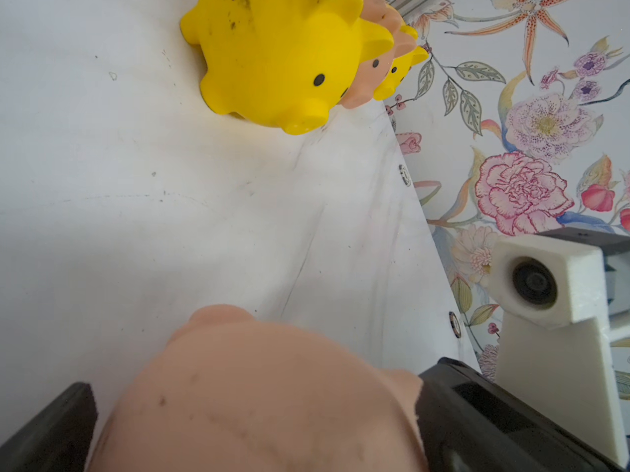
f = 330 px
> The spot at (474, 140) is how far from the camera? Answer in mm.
708mm
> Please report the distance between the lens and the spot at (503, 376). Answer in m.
0.177m
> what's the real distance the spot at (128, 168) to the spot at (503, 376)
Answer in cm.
19.8cm
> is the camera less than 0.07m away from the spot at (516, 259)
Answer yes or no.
no
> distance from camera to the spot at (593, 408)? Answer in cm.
14.9cm
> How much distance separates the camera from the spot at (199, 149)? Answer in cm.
19.4cm
